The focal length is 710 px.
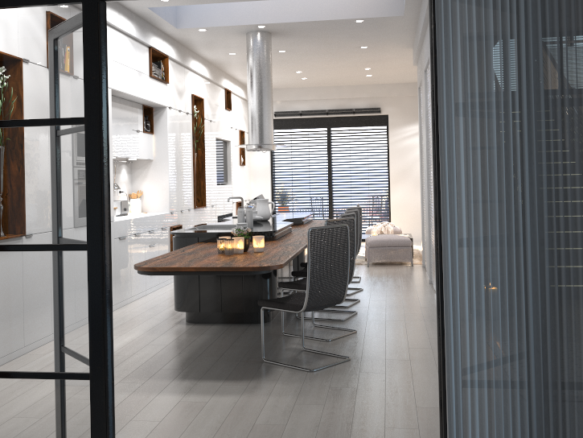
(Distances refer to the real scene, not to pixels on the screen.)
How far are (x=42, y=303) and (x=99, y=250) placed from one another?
1.09ft

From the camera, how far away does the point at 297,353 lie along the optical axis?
564cm

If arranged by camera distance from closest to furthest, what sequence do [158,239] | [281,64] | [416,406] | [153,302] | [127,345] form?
1. [416,406]
2. [127,345]
3. [153,302]
4. [158,239]
5. [281,64]

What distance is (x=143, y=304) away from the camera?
8025 millimetres

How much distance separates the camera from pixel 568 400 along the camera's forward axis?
241 cm

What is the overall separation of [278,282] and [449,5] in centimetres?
472

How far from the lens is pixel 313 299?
16.9 ft

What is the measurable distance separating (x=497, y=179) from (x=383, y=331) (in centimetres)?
413

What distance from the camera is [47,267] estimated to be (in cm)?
292

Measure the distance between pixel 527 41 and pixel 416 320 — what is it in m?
4.73

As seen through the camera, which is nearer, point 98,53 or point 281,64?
point 98,53

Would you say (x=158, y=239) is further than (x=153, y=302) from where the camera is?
Yes

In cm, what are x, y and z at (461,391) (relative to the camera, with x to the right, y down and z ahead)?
(57, 58, 246)

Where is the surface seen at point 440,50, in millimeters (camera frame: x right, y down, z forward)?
(508, -575, 2414)

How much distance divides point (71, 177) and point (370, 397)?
247cm

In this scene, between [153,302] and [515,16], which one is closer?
[515,16]

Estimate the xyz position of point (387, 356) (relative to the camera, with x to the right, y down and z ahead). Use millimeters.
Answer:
(731, 1037, 5508)

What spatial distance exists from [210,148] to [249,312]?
5585 millimetres

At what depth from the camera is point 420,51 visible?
966 cm

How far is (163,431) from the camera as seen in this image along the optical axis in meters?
3.96

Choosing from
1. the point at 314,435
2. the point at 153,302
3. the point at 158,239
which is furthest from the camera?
the point at 158,239

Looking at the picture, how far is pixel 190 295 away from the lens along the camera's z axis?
6741mm

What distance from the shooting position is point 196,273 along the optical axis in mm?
4769
